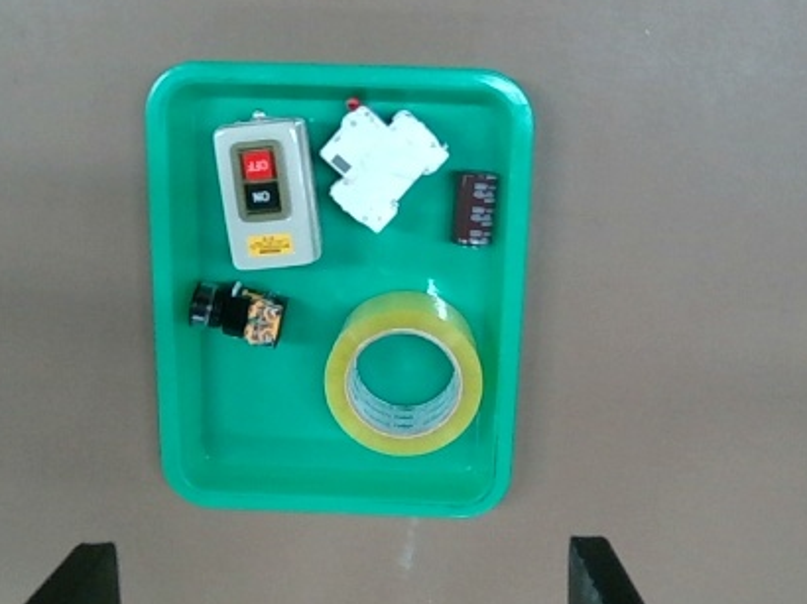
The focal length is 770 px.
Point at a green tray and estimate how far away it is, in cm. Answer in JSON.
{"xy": [252, 435], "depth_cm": 60.2}
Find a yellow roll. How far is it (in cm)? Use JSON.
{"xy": [382, 425], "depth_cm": 55.3}
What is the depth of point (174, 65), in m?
0.536
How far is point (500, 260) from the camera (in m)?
0.542
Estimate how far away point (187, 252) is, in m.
0.556
